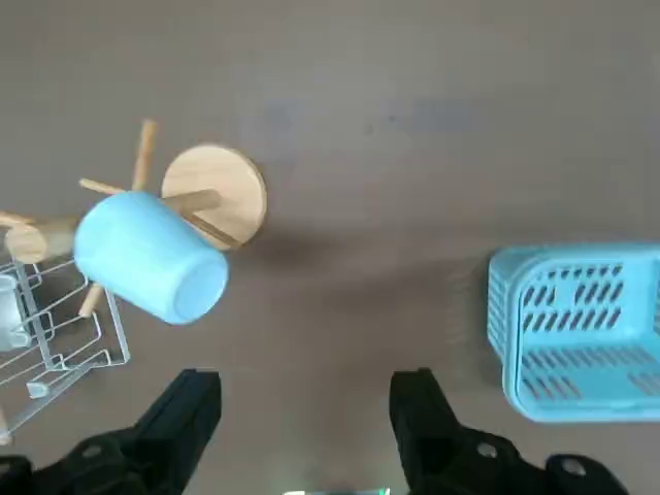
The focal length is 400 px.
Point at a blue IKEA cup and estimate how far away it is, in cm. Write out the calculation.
Pixel: (136, 248)
Edge pixels: (84, 215), (220, 296)
Apparent span = sqrt((220 - 84)^2 + (296 - 215)^2) = 158 px
True span: about 10.2 cm
Distance from the camera = focal length * true span / apparent span = 400 * 10.2 / 158 = 25.8 cm
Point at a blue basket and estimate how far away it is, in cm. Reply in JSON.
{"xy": [573, 319], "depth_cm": 58.9}
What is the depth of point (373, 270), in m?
0.588
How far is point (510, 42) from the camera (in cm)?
51.2
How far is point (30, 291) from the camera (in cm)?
61.1
